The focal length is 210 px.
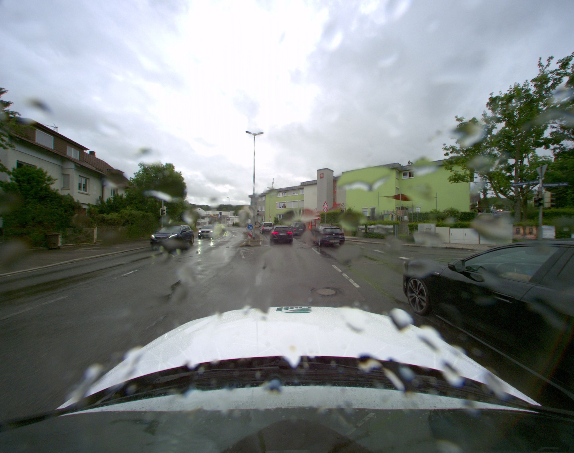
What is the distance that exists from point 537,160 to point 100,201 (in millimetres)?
36376

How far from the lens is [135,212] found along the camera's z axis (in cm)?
1974

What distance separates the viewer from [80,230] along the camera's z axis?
14.1 metres

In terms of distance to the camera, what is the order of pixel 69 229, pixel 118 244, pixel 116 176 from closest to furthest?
pixel 69 229, pixel 118 244, pixel 116 176

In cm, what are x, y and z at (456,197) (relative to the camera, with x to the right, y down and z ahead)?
(2461, -410, 3186)

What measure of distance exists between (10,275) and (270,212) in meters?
54.7

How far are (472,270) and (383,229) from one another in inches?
759

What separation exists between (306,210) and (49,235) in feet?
137

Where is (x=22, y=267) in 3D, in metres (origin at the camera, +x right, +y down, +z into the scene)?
(-10.02, 1.55, 8.02)

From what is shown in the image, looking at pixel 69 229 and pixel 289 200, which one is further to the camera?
pixel 289 200

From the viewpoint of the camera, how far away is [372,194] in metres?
37.3

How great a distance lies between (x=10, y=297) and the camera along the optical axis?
1103 cm

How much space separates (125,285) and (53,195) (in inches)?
482

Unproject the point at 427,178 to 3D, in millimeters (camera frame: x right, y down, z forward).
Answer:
(21866, -7392, 34305)

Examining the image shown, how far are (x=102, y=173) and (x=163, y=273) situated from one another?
22868 millimetres

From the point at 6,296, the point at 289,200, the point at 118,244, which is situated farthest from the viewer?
the point at 289,200

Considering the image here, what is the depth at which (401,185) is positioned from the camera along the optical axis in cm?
3683

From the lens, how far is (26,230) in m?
11.7

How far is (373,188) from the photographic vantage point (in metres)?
36.8

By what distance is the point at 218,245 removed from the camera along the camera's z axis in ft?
51.4

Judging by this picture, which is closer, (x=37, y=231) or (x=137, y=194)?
(x=37, y=231)

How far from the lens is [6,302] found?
35.8 feet
